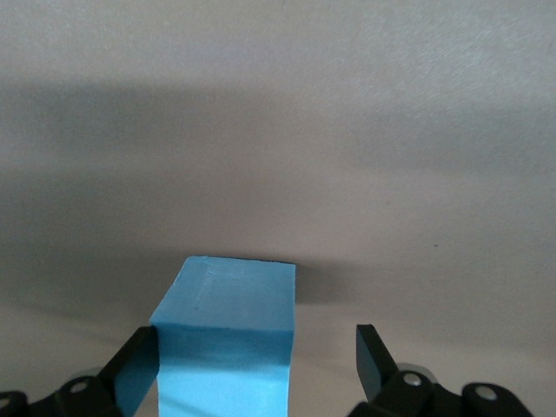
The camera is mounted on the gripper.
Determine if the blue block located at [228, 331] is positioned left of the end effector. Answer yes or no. Yes
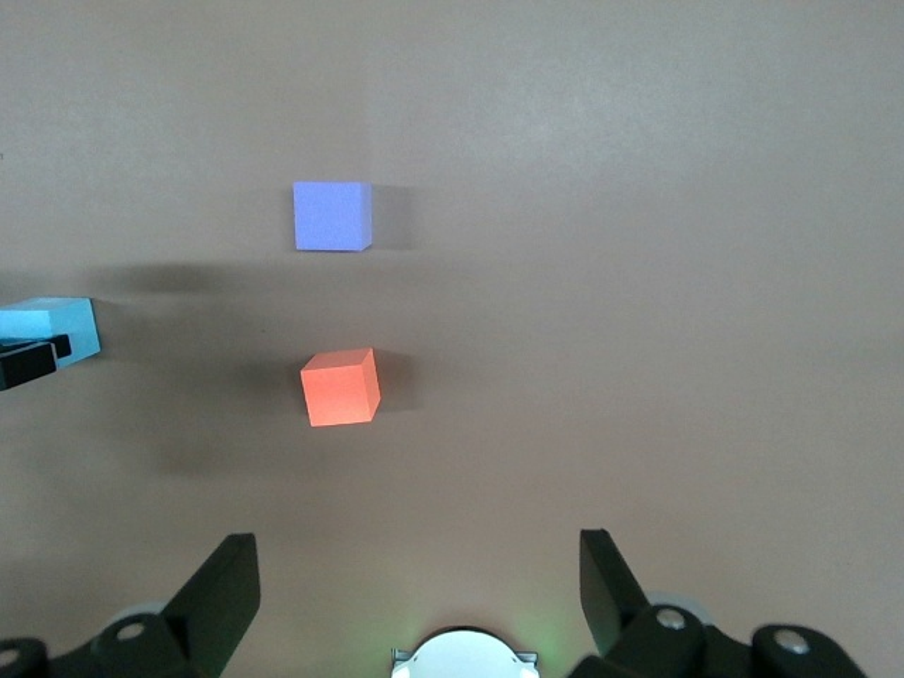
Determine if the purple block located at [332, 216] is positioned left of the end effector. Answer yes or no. Yes
